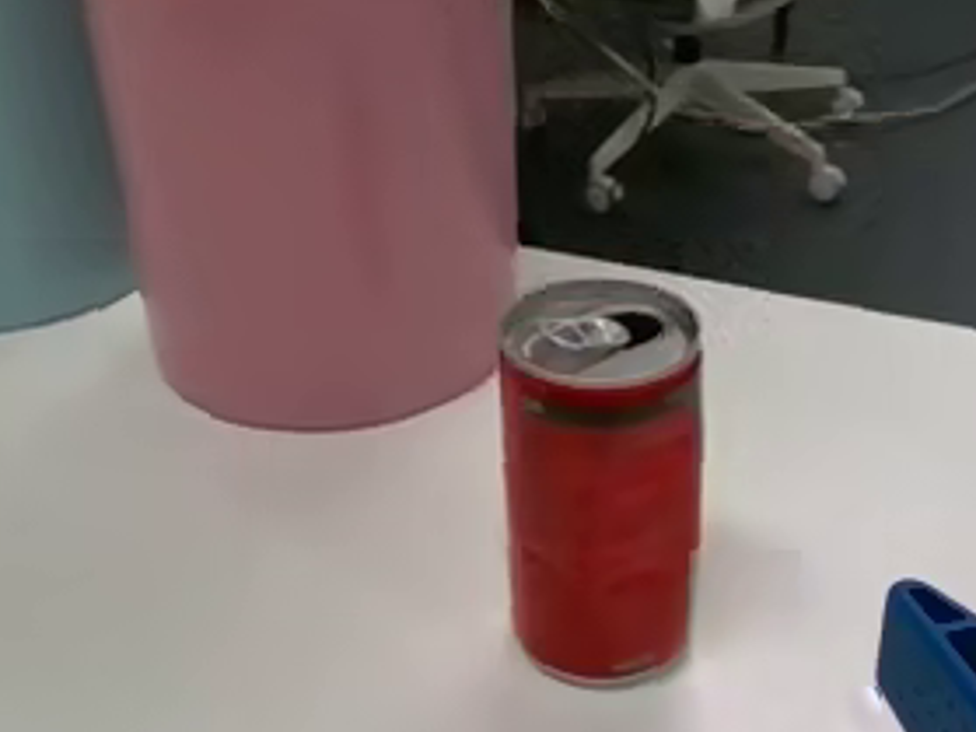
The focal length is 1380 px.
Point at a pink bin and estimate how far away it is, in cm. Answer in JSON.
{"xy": [299, 22], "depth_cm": 43.1}
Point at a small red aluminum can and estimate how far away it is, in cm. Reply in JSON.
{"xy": [603, 422], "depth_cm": 33.8}
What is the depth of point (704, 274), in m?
2.337
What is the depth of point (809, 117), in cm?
283.9
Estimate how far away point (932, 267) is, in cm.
230.4
